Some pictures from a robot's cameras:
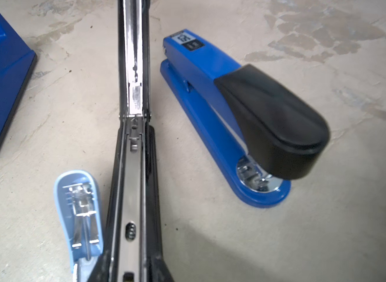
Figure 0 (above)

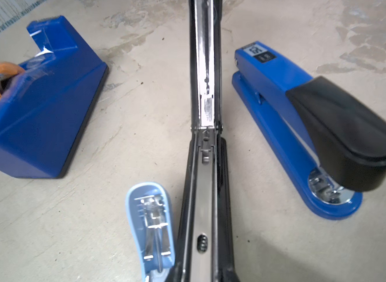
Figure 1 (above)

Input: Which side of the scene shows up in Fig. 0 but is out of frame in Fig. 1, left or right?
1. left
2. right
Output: 2.
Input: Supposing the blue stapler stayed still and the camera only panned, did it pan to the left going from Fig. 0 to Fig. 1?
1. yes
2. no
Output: 1.
